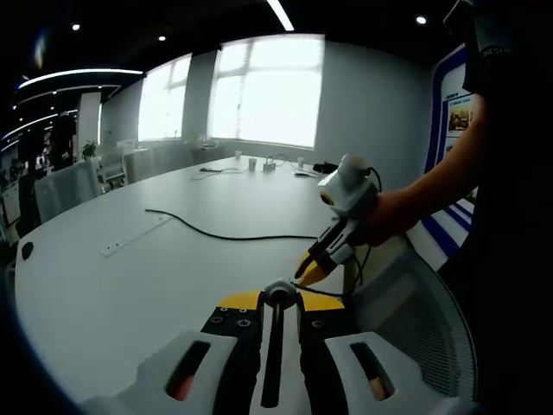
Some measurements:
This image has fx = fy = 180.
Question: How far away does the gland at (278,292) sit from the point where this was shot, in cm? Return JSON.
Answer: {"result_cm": 11.4}

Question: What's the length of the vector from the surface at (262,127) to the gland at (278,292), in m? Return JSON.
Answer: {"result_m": 2.786}

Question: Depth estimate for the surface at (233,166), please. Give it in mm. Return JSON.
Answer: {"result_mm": 1517}

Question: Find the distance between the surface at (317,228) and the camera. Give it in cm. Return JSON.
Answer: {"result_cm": 64.1}

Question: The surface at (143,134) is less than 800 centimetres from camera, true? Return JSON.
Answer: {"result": true}

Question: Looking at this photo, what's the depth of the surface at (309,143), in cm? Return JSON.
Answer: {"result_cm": 241.4}

